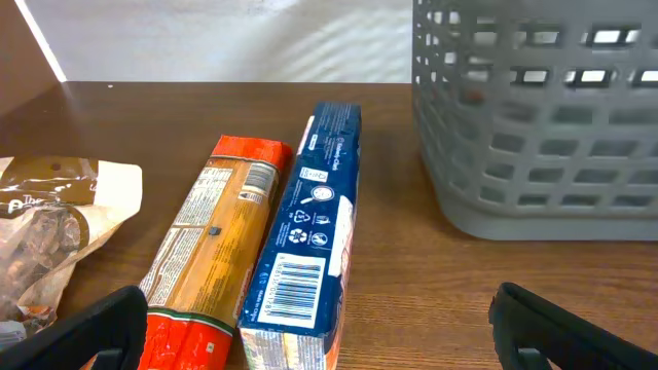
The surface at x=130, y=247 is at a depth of 315 mm.
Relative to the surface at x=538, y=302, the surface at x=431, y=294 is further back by 191 mm.
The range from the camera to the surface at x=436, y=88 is 292 mm.
